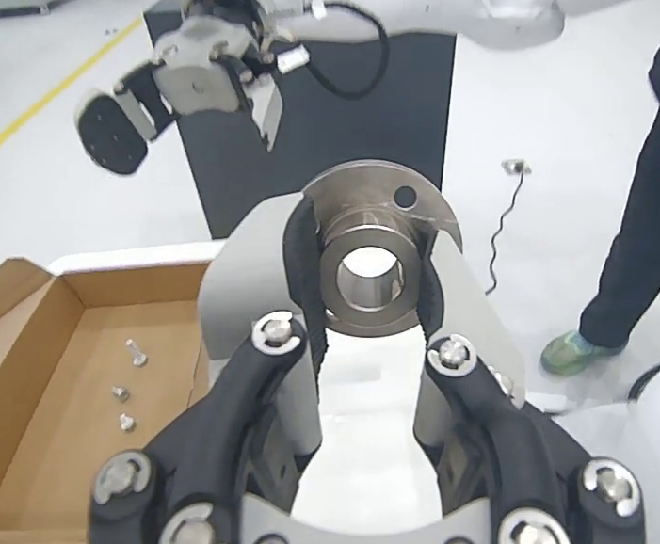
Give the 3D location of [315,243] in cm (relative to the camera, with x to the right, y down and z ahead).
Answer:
(-0.4, -0.8, 13.2)

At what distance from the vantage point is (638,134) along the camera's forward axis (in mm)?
2309

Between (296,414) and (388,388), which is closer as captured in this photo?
(296,414)

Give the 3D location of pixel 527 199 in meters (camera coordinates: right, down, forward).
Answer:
(0.874, -0.321, 1.912)

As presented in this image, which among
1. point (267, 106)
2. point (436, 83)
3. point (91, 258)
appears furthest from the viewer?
point (436, 83)

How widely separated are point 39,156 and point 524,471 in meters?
2.955

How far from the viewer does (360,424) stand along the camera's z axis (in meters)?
0.483

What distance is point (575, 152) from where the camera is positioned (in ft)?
7.185

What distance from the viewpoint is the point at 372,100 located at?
1157mm

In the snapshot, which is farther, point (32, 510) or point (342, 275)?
point (32, 510)

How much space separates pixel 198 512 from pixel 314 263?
0.073 metres

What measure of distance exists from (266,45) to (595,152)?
7.765 feet

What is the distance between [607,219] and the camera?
5.826 feet

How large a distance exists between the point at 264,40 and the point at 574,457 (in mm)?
354

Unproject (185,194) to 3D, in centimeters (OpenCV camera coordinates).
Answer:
(-67.6, -36.4, 213.5)

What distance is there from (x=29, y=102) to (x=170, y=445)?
3.765m

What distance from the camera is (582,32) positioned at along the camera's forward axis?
3.613 m

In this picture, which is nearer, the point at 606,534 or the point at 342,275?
the point at 606,534

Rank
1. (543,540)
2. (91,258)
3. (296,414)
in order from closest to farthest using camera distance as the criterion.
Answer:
(543,540) → (296,414) → (91,258)

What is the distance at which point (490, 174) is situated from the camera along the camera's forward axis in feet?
6.790

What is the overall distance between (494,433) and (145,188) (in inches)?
92.07

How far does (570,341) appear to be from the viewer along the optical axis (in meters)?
1.233

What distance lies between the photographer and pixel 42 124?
2775 millimetres
